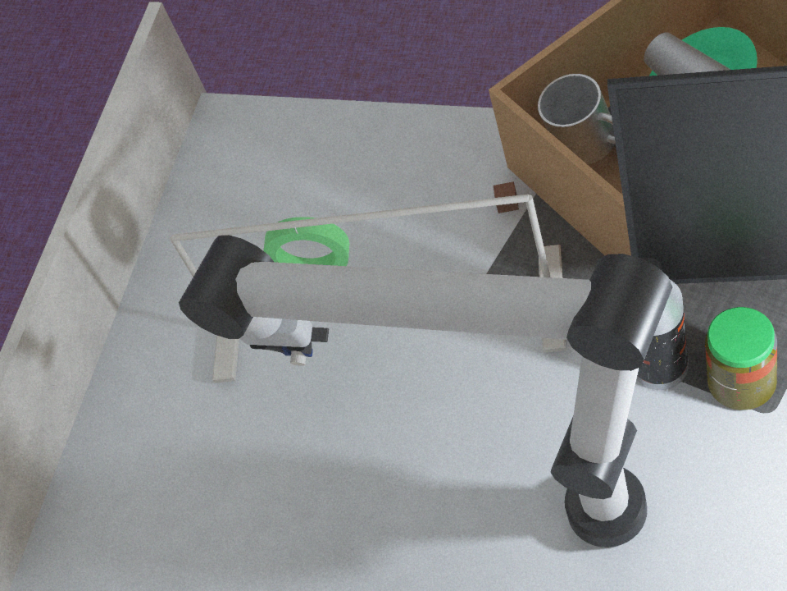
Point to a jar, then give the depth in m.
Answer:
(741, 358), 1.650 m

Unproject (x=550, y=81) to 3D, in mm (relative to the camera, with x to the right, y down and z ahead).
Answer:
(212, -288, 1932)

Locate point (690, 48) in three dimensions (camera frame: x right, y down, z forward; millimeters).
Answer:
(385, -320, 1852)

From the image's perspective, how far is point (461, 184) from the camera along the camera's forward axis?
79.59 inches

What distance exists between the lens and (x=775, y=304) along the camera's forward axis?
181.1 centimetres

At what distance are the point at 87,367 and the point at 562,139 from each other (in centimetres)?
71.7

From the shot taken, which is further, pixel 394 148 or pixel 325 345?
pixel 394 148

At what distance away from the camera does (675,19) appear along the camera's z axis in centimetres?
201.6

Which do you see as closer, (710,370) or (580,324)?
(580,324)

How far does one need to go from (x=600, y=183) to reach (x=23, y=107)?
1802 millimetres

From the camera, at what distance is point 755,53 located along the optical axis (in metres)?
1.87

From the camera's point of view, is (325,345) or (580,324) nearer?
(580,324)

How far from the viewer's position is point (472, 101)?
2.91 metres

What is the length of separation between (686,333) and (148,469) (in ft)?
2.36

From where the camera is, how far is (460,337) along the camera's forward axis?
1.89m

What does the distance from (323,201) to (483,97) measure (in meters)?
0.93

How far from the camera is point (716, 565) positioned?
1649mm

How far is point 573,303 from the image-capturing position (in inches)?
50.41
